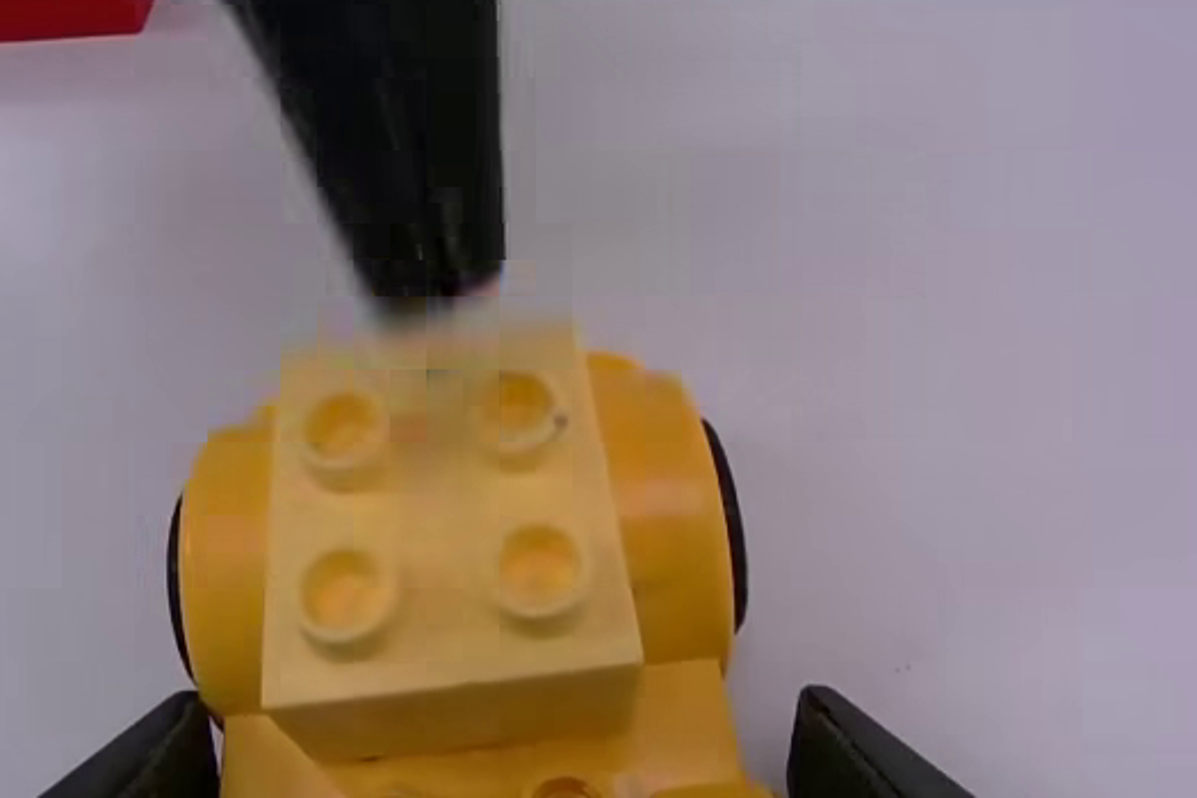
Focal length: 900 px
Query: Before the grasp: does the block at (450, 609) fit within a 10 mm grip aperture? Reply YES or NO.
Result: NO.
